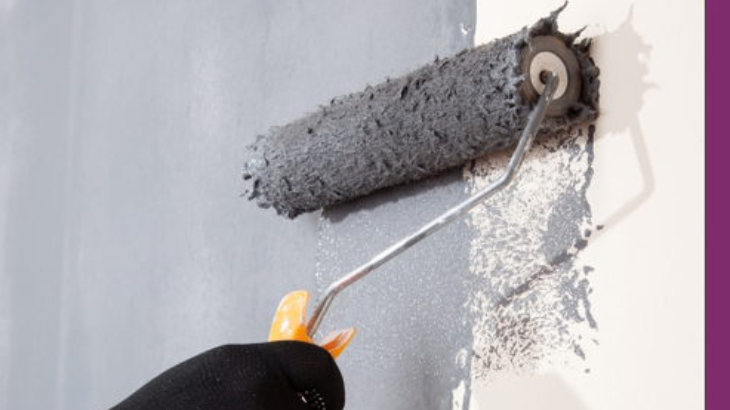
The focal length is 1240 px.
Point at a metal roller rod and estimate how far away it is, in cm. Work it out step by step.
Pixel: (449, 215)
Endpoints: (310, 327), (558, 82)
Size in the image = √((558 − 310)² + (327 − 82)²) = 349 px
True size ≈ 16.0 cm
Depth = focal length × true size ÷ size in the image = 1240 × 16.0 ÷ 349 = 56.8 cm
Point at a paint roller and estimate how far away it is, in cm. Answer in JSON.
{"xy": [418, 142], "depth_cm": 59.8}
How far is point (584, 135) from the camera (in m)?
0.575
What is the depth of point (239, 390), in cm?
56.5
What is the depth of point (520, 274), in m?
0.587
